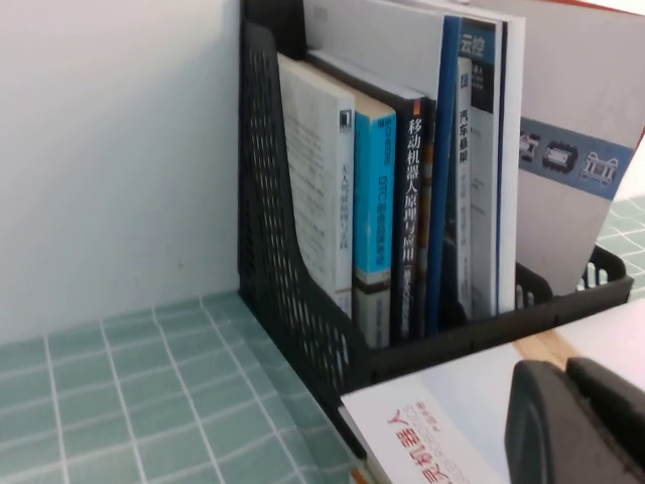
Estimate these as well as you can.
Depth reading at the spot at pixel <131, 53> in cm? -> 51.1cm.
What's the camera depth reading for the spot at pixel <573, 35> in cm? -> 53.0cm.
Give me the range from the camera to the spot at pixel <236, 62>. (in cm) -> 55.7cm.
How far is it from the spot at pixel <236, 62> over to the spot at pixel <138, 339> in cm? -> 27.3cm.
